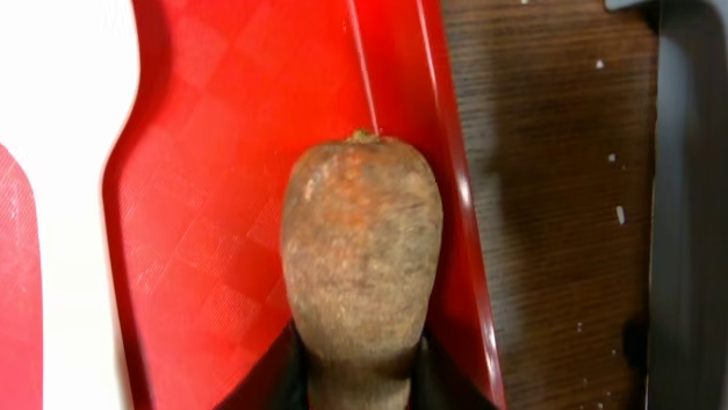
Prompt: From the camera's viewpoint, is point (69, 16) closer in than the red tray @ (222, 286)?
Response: yes

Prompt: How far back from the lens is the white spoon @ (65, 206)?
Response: 3.0 inches

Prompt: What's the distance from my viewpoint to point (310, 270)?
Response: 2.8 inches

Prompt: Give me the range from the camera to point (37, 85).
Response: 2.9 inches

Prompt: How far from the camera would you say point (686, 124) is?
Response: 4.4 inches

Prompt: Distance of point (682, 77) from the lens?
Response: 4.4 inches

